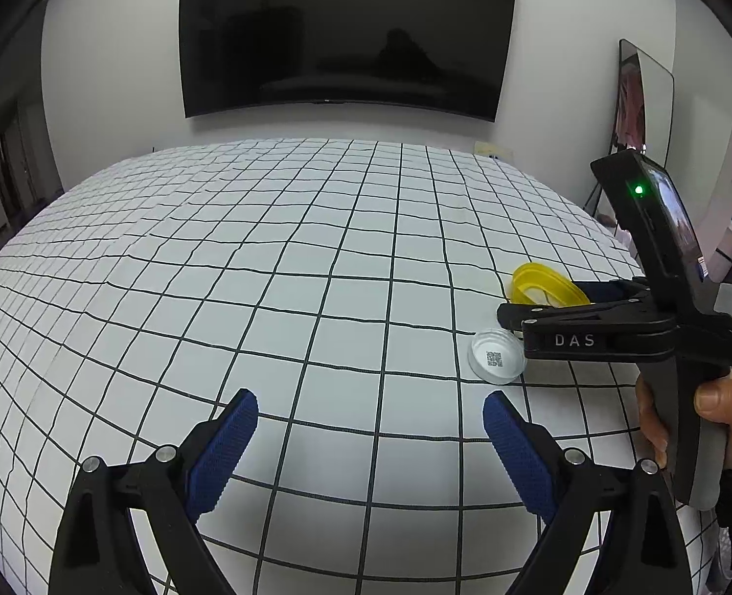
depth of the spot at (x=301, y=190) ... 35 cm.
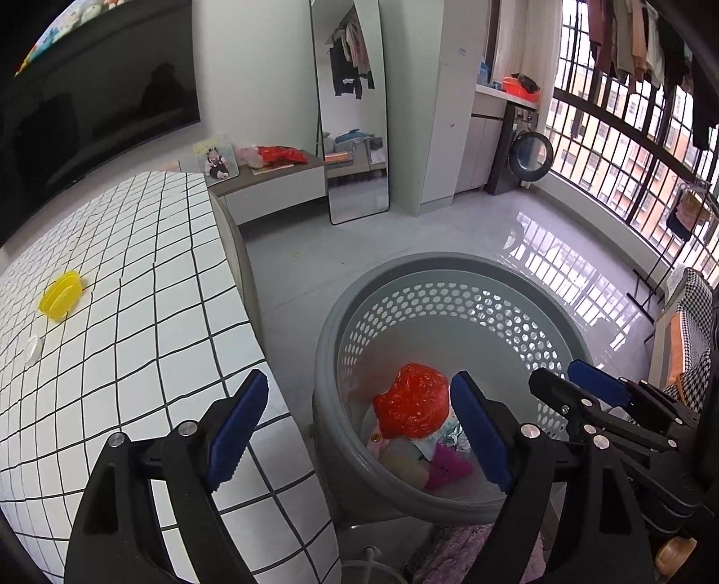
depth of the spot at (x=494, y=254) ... 146 cm.
